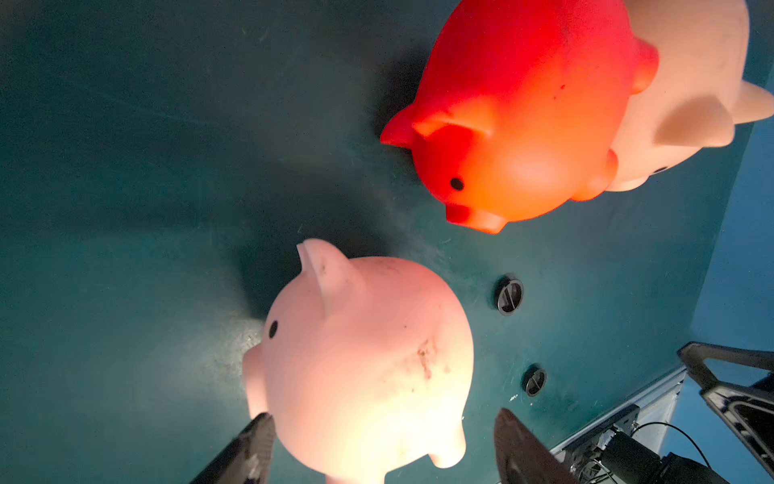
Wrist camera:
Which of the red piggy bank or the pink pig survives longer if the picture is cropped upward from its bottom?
the red piggy bank
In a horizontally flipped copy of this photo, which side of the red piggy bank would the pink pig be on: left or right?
right
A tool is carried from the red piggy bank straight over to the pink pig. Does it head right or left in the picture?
left
